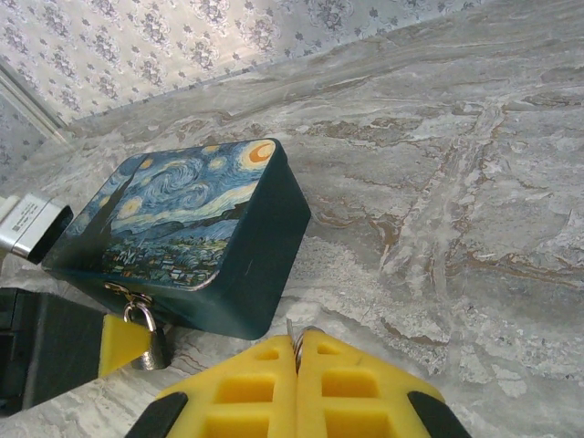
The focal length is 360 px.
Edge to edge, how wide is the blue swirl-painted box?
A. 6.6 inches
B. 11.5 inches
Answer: A
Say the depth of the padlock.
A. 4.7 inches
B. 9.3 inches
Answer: B
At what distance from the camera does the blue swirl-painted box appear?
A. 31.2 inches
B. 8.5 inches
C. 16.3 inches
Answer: B
